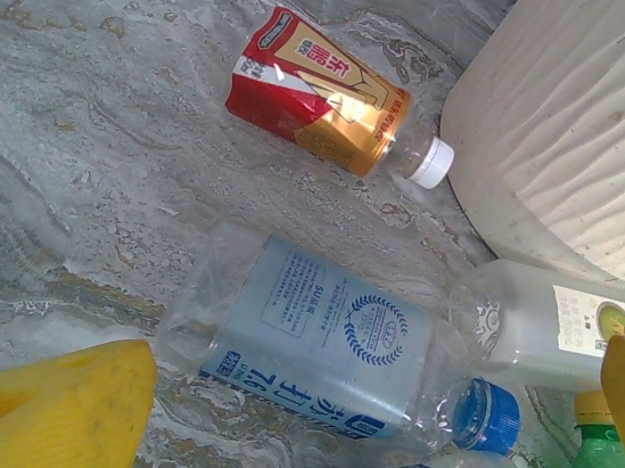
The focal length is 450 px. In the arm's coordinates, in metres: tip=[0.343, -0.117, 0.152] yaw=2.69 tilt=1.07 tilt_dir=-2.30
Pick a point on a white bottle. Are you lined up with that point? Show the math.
White bottle: at (569, 326)
Going straight down, the gripper lands at: (240, 420)
Error right in the image ≈ 0.145 m
Error up in the image ≈ 0.043 m
Image right, in the arm's axes = (cos(yaw), sin(yaw)) = (cos(2.69), sin(2.69)) = (-0.900, 0.436)
Image up, in the arm's axes = (-sin(yaw), cos(yaw)) = (-0.436, -0.900)
Move = error right * image right + error up * image up = 0.145 * (-0.900, 0.436) + 0.043 * (-0.436, -0.900) = (-0.149, 0.025) m
New position = tip + move = (0.343, -0.117) + (-0.149, 0.025) = (0.194, -0.092) m
Length of the move = sqrt((-0.149)^2 + 0.025^2) = 0.151 m
Lined up (within 0.02 m)? 0.151 >= 0.02, so no
